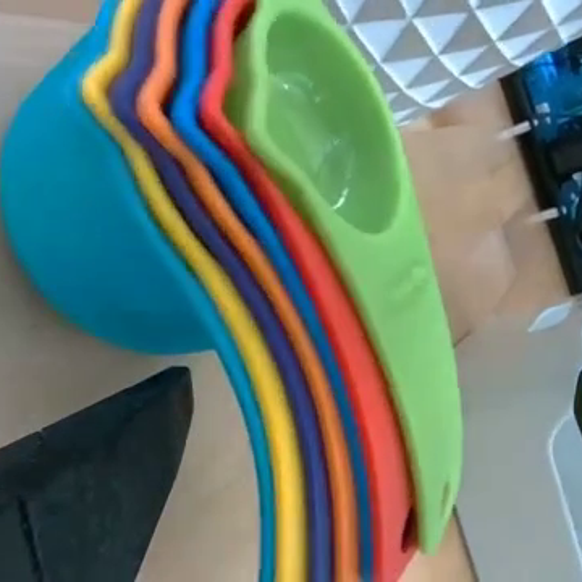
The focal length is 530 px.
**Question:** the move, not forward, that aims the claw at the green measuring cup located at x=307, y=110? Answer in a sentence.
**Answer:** Aiming the tool tip at the green measuring cup located at x=307, y=110 without moving forward requires 1.6 cm to the left and 5.4 cm up.

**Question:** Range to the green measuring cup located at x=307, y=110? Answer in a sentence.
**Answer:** The distance from the camera to the green measuring cup located at x=307, y=110 comes out to 11.7 cm.

